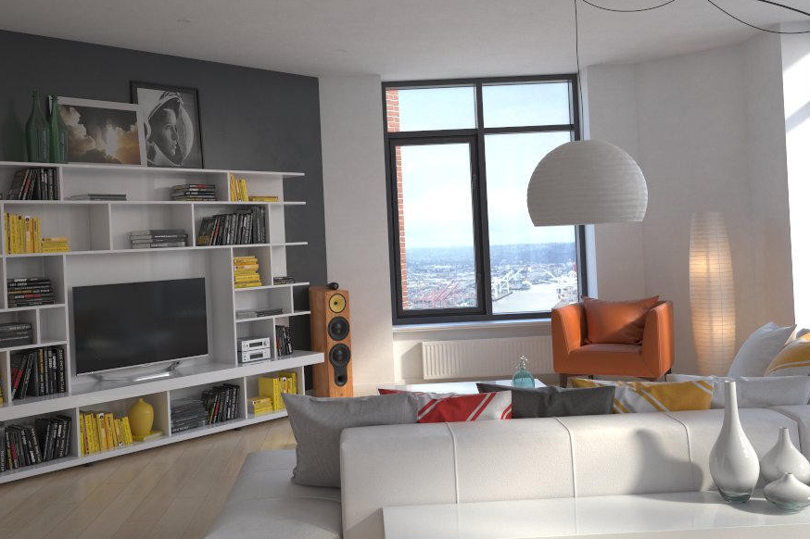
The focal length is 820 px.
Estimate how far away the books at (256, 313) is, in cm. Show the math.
Edge pixels: (235, 315), (282, 310)
Actual size ≈ 39.5 cm
Size in pixels = √((282 − 235)² + (315 − 310)²) = 47 px
Depth = focal length × actual size ÷ size in pixels = 820 × 39.5 ÷ 47 = 689.1 cm
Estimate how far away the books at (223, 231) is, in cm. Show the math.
Edge pixels: (226, 214), (222, 245)
Actual size ≈ 25.1 cm
Size in pixels = √((226 − 222)² + (245 − 214)²) = 31 px
Depth = focal length × actual size ÷ size in pixels = 820 × 25.1 ÷ 31 = 663.9 cm
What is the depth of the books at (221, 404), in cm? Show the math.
Edge pixels: (222, 386), (215, 422)
Actual size ≈ 28.8 cm
Size in pixels = √((222 − 215)² + (422 − 386)²) = 37 px
Depth = focal length × actual size ÷ size in pixels = 820 × 28.8 ÷ 37 = 638.3 cm
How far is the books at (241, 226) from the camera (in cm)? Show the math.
Edge pixels: (242, 214), (241, 244)
Actual size ≈ 24.0 cm
Size in pixels = √((242 − 241)² + (244 − 214)²) = 30 px
Depth = focal length × actual size ÷ size in pixels = 820 × 24.0 ÷ 30 = 656.0 cm
